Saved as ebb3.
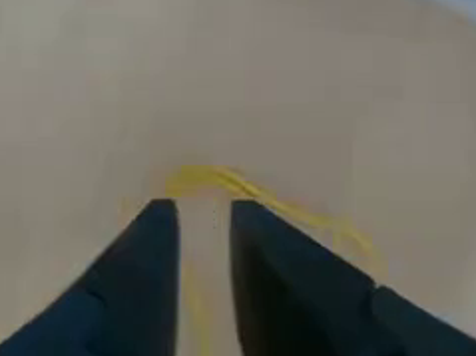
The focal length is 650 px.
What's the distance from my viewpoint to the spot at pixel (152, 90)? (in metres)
0.201 meters.

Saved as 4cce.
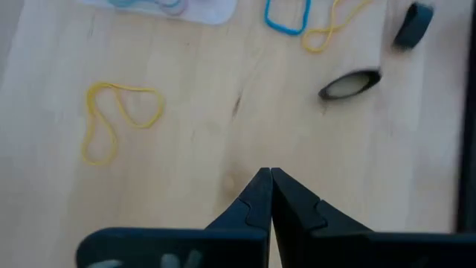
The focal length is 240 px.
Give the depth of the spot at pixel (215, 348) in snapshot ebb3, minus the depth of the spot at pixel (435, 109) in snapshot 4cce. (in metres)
-0.033 meters.

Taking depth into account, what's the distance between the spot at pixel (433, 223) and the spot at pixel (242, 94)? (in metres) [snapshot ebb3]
0.074 meters.

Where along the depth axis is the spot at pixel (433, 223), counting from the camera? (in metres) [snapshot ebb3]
0.222 meters.

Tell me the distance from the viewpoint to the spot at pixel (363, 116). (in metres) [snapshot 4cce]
0.243 meters.

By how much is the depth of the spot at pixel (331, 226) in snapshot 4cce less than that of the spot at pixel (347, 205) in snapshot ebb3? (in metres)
0.159 meters.

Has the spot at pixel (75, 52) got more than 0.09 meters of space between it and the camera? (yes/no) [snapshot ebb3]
Yes.

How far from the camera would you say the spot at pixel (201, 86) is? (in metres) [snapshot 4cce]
0.244 meters.

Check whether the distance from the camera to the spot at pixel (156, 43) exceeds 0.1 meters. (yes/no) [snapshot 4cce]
Yes.

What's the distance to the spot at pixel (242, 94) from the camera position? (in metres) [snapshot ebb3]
0.206 meters.

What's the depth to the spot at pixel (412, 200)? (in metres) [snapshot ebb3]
0.220 meters.

